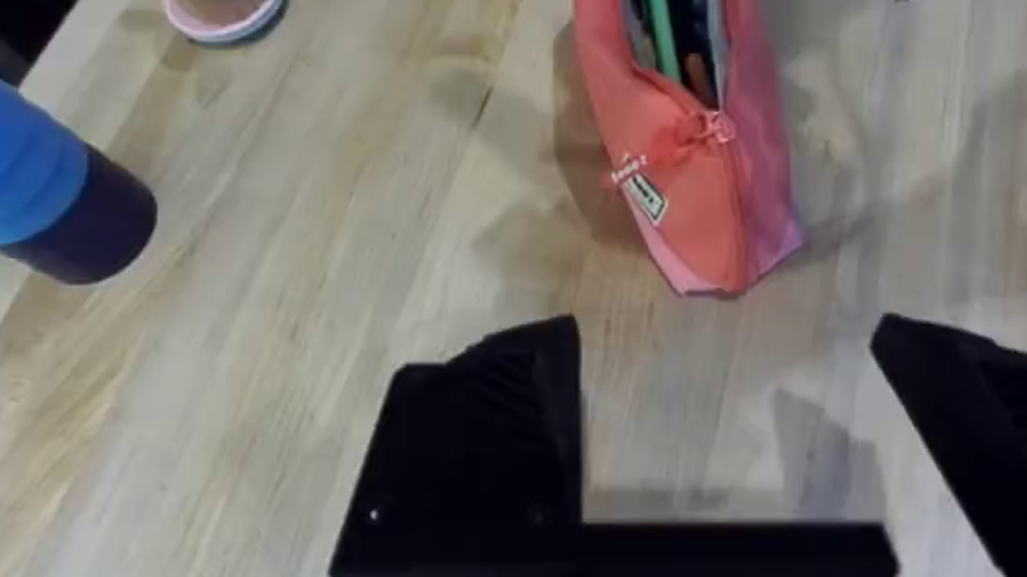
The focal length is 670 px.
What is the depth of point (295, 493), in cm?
34.4
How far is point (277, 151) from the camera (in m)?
0.42
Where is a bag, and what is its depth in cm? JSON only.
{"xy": [698, 154], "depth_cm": 30.3}
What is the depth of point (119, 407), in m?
0.37
